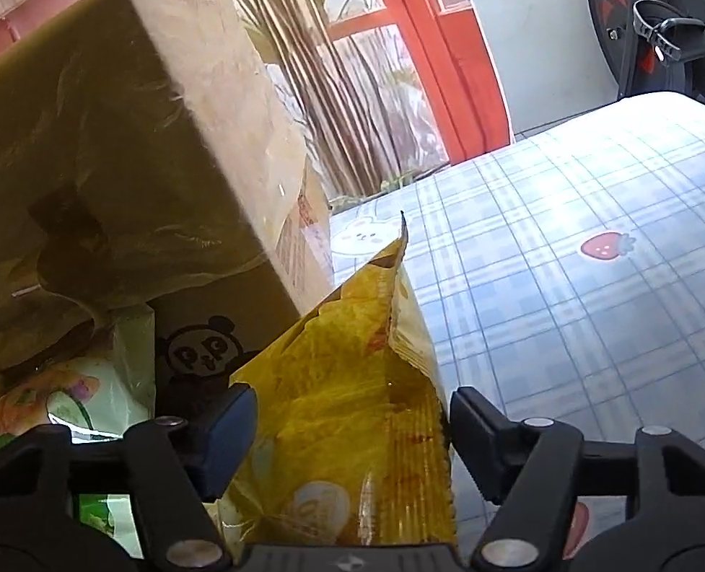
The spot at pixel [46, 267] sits 21 centimeters from the camera.
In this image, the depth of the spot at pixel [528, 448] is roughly 9 centimeters.
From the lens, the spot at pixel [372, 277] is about 15 centimeters away.
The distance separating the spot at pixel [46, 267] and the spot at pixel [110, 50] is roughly 10 centimeters.
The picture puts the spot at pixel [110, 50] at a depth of 17 centimeters.
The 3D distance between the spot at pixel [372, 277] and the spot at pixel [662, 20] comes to 81 centimeters.
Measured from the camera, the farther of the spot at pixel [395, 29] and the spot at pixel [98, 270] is the spot at pixel [395, 29].
